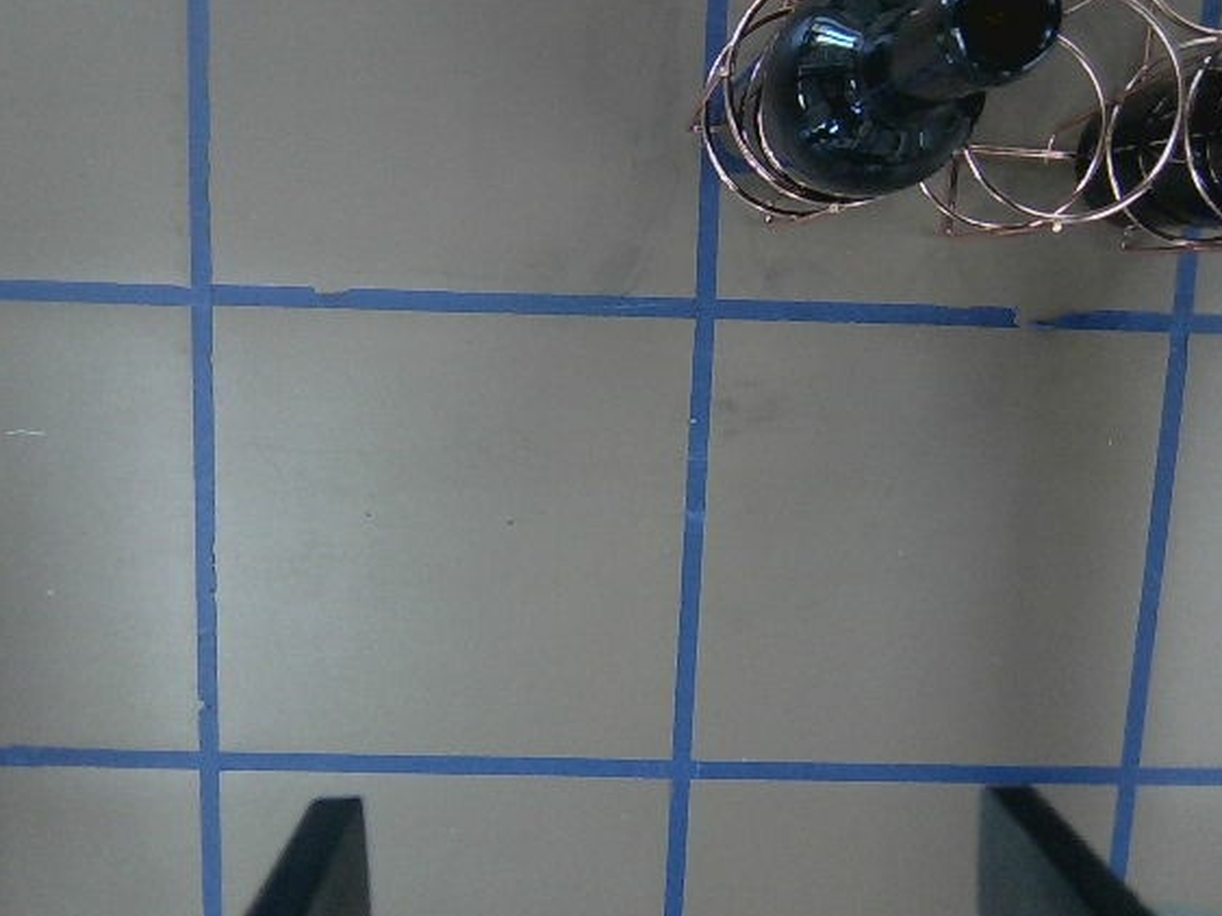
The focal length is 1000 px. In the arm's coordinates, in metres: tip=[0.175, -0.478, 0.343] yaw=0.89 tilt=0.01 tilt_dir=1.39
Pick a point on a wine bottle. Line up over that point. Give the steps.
Wine bottle: at (877, 70)
Where the gripper would land: (608, 501)
Offset right in the image ≈ 0.074 m
Offset up in the image ≈ 0.154 m
Image right, in the arm's axes = (cos(yaw), sin(yaw)) = (cos(0.89), sin(0.89)) = (0.629, 0.777)
Image up, in the arm's axes = (-sin(yaw), cos(yaw)) = (-0.777, 0.629)
Move = offset right · image right + offset up · image up = 0.074 · (0.629, 0.777) + 0.154 · (-0.777, 0.629) = (-0.073, 0.154) m
Target = tip + move = (0.175, -0.478) + (-0.073, 0.154) = (0.102, -0.324) m
Length of the move = √((-0.073)² + 0.154²) = 0.170 m
Lined up to begin with (within 0.02 m)? 0.170 ≥ 0.02, so no
